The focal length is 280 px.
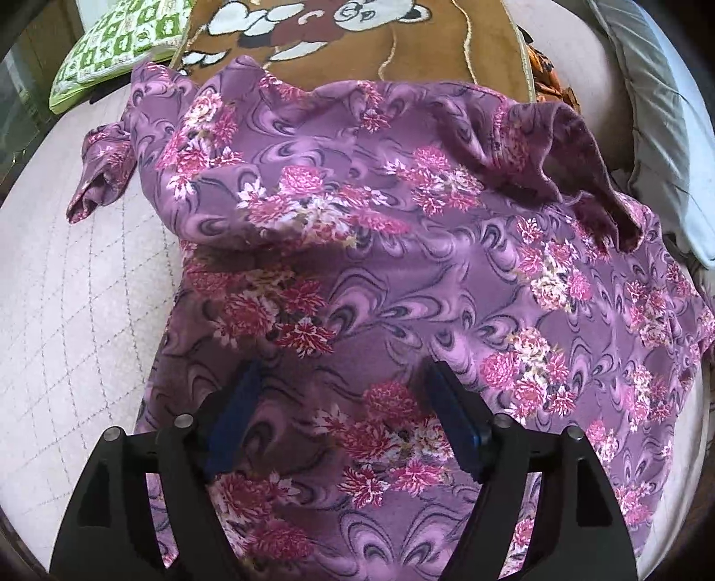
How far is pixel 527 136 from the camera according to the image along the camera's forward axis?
118 millimetres

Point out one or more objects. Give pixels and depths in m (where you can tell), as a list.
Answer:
- green-and-white checked cushion (116, 49)
- purple floral garment (380, 277): 0.122 m
- pale grey pillow (657, 112)

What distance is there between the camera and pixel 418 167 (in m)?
0.154

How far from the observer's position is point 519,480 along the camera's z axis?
0.046m

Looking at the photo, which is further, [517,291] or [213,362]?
[517,291]

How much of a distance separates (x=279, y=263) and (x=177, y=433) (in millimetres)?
81

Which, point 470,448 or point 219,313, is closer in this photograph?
point 470,448

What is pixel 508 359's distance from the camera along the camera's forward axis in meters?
0.112

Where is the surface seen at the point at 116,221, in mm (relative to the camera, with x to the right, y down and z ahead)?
(-164, -51, 138)

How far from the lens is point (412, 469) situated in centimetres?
9.4

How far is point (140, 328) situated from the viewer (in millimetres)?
112

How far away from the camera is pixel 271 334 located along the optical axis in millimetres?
111

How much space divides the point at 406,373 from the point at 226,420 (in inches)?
2.82

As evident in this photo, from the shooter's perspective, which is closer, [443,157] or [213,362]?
[213,362]

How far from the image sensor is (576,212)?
146 millimetres

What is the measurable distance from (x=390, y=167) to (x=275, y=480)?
0.173 m

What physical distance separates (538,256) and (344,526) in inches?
6.74

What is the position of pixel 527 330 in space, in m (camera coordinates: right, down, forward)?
(0.091, 0.019, 0.118)
